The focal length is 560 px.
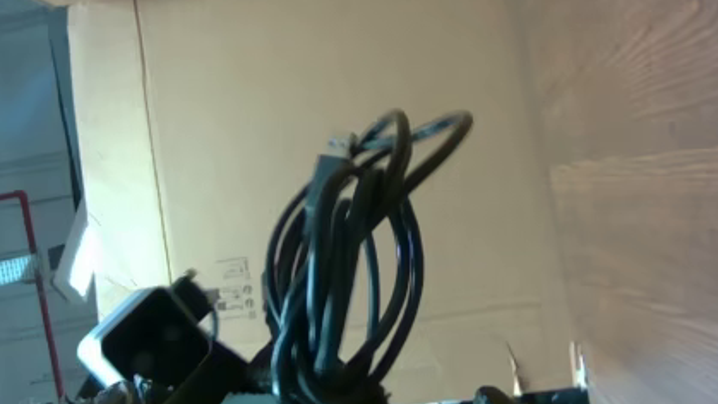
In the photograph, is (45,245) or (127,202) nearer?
(127,202)

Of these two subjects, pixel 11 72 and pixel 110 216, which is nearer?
pixel 110 216

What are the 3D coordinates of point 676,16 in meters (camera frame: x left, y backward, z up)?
(-0.274, -0.504, 0.162)

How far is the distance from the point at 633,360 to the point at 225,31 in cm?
79.8

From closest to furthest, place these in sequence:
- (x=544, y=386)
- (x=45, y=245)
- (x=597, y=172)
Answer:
(x=597, y=172)
(x=544, y=386)
(x=45, y=245)

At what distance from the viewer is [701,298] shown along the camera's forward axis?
542 mm

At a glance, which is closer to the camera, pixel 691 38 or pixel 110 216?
pixel 691 38

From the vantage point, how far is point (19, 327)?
2.883m

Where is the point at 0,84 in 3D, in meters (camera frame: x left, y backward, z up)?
(2.132, -3.150, 0.700)

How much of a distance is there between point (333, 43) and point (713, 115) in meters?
0.616

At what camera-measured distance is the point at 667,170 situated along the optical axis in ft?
1.852

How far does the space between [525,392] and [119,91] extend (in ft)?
2.850

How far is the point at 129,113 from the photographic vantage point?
3.154 ft

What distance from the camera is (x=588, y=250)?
0.812 meters

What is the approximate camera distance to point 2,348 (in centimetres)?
281.8

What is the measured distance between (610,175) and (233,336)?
639mm

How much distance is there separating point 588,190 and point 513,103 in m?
0.231

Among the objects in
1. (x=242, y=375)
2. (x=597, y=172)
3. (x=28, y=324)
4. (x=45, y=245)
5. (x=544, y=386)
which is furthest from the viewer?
(x=45, y=245)

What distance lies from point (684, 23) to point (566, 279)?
524 millimetres

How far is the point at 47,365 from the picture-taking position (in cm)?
288.9

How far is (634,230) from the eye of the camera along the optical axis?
0.655 m

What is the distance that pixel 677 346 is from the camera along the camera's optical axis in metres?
0.603

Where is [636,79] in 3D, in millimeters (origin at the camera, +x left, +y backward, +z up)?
(-282, -590, 125)
